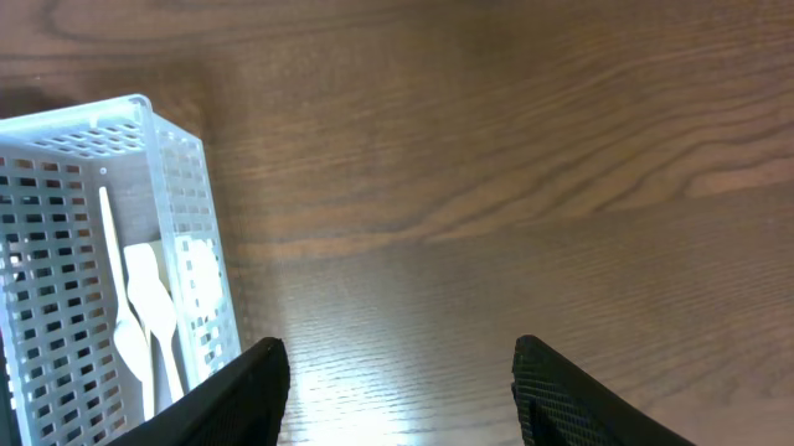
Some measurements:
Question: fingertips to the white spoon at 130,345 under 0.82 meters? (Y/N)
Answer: Y.

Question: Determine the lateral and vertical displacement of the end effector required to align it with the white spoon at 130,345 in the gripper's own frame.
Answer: 0.223 meters to the left, 0.164 meters down.

